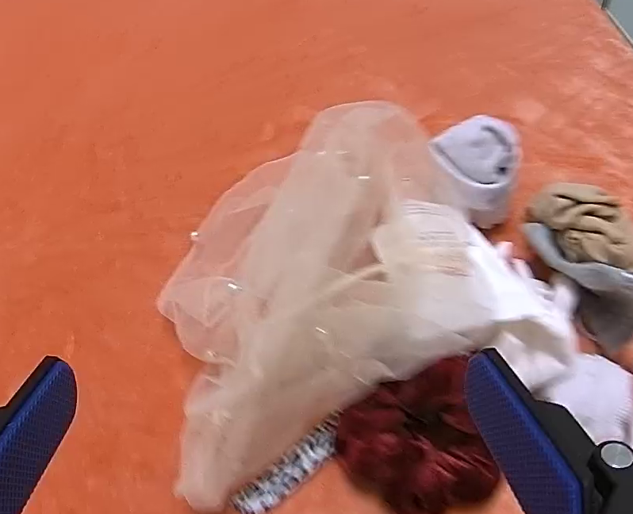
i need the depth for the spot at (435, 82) That's 15 in.
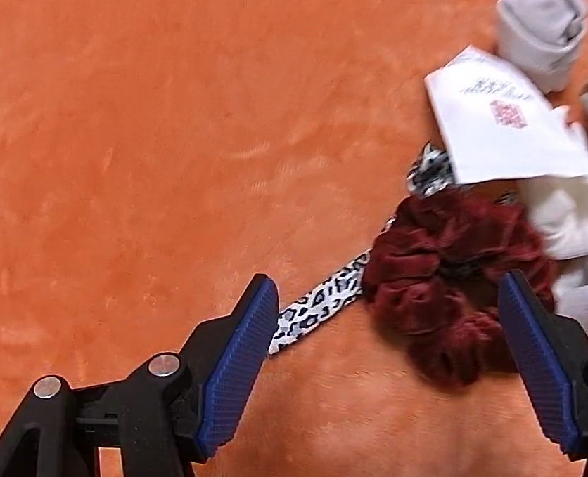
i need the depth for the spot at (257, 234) That's 8 in.
